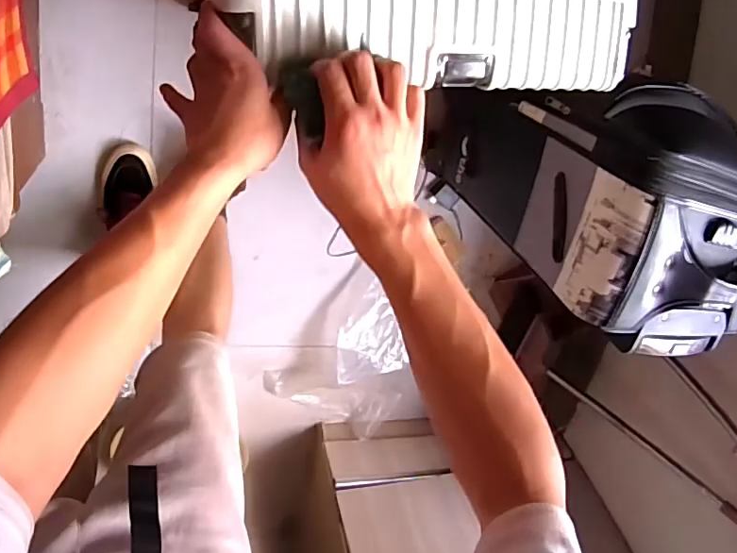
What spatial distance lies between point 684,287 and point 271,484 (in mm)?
1234

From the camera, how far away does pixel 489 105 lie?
0.89 metres

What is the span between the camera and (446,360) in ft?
1.31

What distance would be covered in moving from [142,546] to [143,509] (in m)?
0.05

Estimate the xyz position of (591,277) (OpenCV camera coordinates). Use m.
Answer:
(0.275, 0.005, 0.673)

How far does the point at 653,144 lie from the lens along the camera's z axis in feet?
2.14

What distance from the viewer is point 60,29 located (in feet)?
2.92

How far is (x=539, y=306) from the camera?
149.6 centimetres

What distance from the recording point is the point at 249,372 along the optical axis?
1403 mm

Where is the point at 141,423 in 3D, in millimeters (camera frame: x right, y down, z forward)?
(-264, 181, 638)

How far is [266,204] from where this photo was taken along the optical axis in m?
1.19

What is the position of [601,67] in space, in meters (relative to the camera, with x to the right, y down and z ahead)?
(0.234, -0.192, 0.503)

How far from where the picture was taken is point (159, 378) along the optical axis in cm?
71.2

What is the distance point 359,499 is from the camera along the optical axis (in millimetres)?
1338

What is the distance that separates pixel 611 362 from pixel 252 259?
103.9 centimetres

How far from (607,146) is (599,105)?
71 mm
